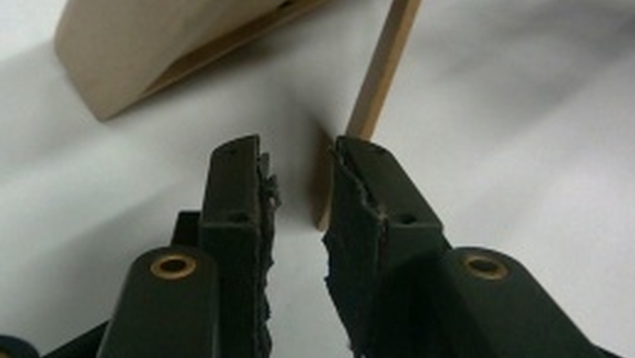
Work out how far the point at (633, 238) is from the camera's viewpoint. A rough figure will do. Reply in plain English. I'd estimate 8 inches.
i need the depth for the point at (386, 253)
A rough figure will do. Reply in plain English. It's 3 inches away.
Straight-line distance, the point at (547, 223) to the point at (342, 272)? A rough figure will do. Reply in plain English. I get 4 inches.
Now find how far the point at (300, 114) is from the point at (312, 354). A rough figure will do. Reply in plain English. It's about 3 inches.
